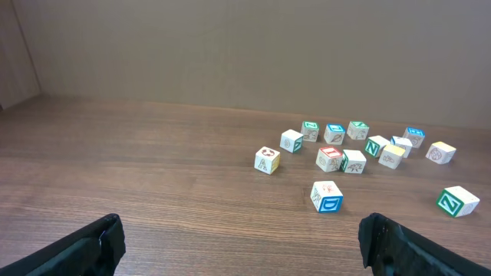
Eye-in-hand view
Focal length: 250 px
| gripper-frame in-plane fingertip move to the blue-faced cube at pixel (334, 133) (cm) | right by 17.4 / down by 13.5 |
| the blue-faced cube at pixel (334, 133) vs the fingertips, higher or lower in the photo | higher |
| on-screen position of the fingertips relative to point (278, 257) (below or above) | above |
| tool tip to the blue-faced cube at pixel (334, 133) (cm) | 43.6 |
